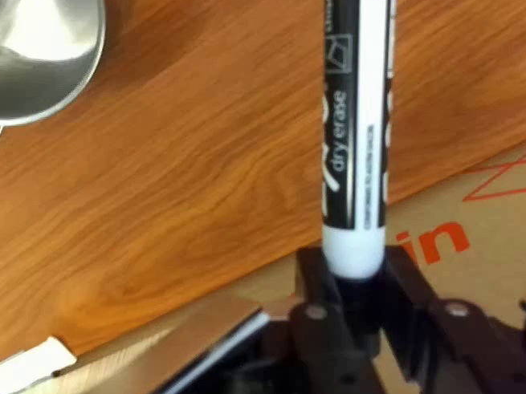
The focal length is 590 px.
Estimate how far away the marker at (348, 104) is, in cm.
14.8
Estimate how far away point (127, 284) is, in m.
0.356
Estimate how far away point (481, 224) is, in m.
0.278
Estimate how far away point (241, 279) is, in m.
0.346
